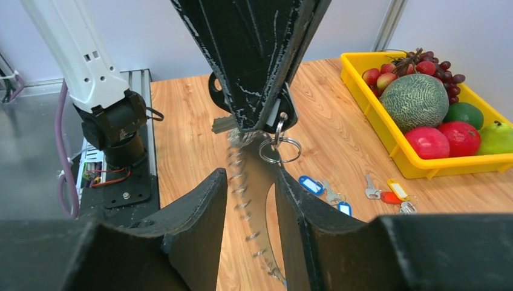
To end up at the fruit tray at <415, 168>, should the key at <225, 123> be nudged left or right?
Right.
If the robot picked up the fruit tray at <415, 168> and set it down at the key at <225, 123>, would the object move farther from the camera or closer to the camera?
Closer.
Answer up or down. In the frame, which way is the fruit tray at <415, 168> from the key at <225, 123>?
Down.
